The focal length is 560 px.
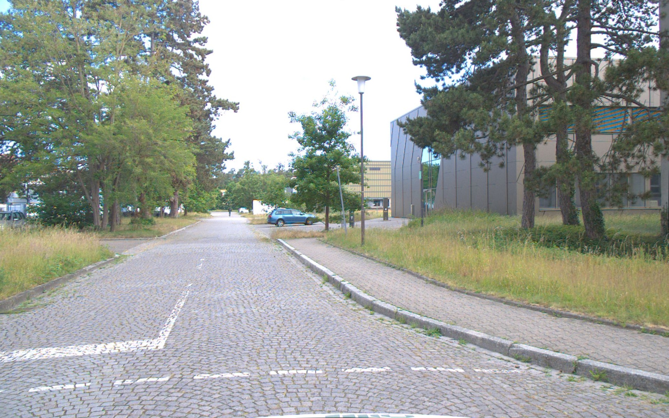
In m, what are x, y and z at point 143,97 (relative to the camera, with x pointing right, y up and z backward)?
(-10.32, 5.43, -29.45)

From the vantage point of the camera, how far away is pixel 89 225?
3319cm

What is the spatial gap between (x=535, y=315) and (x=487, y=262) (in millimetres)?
2494

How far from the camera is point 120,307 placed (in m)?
9.30

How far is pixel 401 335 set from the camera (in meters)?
7.17

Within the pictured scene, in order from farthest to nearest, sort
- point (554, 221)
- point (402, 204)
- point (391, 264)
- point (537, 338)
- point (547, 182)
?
point (402, 204) > point (554, 221) > point (547, 182) > point (391, 264) > point (537, 338)

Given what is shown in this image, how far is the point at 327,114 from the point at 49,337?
2335 cm

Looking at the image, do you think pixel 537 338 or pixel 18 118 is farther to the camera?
pixel 18 118

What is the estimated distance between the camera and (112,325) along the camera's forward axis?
25.3ft

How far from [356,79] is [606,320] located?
12.9 meters

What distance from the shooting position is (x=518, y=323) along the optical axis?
292 inches

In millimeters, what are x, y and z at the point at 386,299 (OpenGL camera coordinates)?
(785, -1500, -9406)

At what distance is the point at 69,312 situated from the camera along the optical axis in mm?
9033

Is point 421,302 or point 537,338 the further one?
point 421,302

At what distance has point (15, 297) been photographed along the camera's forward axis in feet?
34.7

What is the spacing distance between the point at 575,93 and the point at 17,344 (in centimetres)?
1899

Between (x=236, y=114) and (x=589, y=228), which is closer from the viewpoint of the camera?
(x=589, y=228)

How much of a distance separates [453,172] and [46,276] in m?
35.2

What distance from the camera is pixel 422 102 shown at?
22401mm

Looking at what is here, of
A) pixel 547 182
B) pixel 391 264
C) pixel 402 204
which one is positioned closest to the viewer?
pixel 391 264

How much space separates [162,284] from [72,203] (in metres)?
22.8

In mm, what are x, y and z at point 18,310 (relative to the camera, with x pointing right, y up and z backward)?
(-5731, -1787, -10043)

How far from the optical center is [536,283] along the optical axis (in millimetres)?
9020
